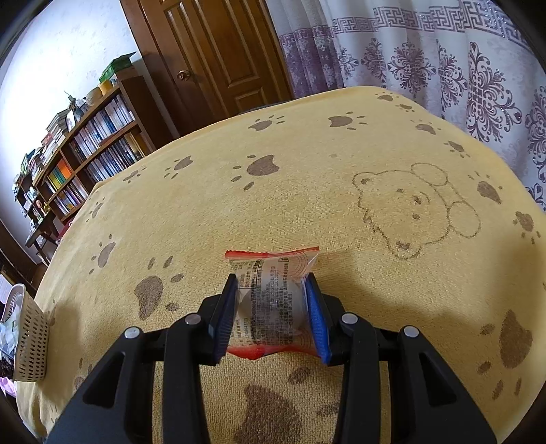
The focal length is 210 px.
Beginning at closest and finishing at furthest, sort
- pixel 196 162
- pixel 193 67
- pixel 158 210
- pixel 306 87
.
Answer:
1. pixel 158 210
2. pixel 196 162
3. pixel 306 87
4. pixel 193 67

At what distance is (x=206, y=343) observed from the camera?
2.58 inches

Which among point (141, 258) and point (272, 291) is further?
point (141, 258)

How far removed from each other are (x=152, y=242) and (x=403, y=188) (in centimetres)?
25.9

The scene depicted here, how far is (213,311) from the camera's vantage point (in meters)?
0.080

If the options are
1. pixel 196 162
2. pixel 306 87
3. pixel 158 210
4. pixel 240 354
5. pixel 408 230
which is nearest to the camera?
pixel 240 354

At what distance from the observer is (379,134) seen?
21.8 cm

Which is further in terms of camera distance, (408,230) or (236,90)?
(236,90)

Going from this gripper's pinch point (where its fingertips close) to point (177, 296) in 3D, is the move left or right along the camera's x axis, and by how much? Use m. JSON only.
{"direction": "left", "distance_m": 0.076}

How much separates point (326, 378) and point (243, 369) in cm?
4.8

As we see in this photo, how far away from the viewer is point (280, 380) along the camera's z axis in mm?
93

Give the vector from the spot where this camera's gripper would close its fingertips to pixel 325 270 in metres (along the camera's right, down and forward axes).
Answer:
(0.034, -0.007, 0.002)

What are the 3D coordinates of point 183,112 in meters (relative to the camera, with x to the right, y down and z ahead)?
(-0.559, -0.711, 1.111)

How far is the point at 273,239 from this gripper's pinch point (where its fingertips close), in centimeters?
4.1

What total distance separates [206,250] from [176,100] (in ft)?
4.250

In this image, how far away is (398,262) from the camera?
117 mm

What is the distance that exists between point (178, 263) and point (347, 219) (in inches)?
5.83

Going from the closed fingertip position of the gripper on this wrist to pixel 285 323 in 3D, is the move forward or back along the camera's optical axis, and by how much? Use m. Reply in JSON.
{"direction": "back", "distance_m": 0.033}

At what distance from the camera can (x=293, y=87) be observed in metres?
0.855

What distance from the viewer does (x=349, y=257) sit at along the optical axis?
0.132 metres

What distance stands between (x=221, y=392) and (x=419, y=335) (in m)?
0.110

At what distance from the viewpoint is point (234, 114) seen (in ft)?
3.783

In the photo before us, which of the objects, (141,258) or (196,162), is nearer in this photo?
(141,258)

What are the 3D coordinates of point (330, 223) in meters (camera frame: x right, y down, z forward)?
(0.045, -0.001, 0.155)

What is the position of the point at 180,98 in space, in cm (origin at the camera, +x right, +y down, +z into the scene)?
(-56.5, -78.5, 103.8)

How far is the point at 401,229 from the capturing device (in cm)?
13.1

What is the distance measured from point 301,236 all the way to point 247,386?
0.111 meters
